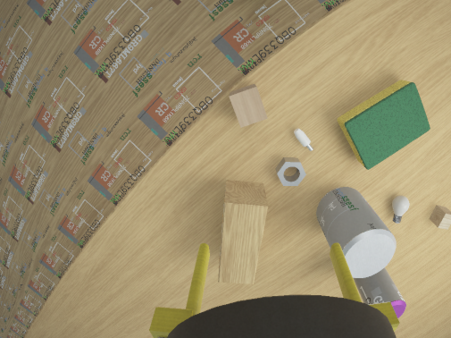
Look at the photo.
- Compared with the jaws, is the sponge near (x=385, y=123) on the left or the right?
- Right.
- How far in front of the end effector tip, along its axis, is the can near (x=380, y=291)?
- Approximately 10.8 cm.
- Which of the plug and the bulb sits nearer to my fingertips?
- The plug.
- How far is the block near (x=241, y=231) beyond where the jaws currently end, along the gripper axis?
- Approximately 14.4 cm.
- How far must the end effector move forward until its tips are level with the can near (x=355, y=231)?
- Approximately 11.4 cm.
